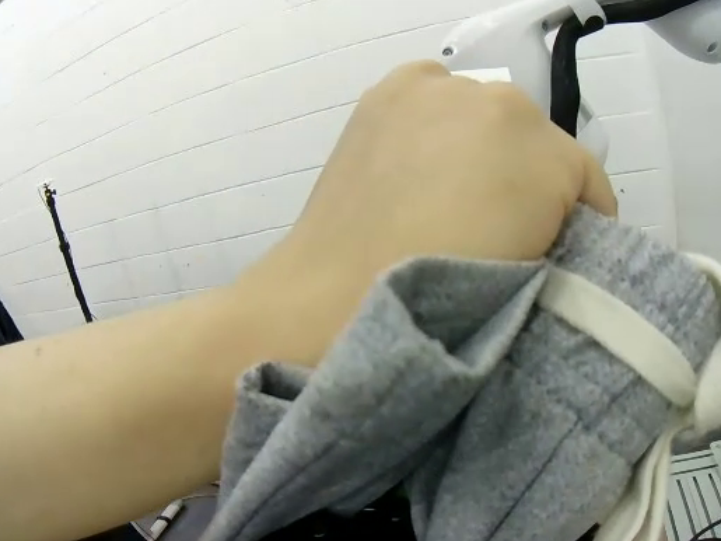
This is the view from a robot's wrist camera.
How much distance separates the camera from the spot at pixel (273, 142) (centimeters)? 173.2 centimeters.
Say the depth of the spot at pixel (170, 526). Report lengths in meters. 1.748 meters.
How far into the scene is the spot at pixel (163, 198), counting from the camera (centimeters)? 187.5 centimeters.
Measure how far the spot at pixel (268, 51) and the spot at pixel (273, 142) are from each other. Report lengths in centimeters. 33.1 centimeters.
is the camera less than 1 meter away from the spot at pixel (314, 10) No.
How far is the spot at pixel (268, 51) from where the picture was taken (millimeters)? 1655 millimeters.
